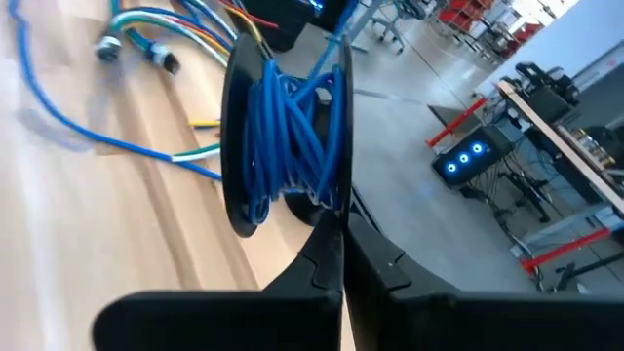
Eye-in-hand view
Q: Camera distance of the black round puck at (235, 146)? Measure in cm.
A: approximately 10 centimetres
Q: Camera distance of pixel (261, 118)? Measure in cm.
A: approximately 10 centimetres
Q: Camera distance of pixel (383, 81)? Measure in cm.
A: approximately 318 centimetres
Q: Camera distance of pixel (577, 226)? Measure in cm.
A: approximately 272 centimetres
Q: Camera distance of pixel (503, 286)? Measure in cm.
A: approximately 214 centimetres
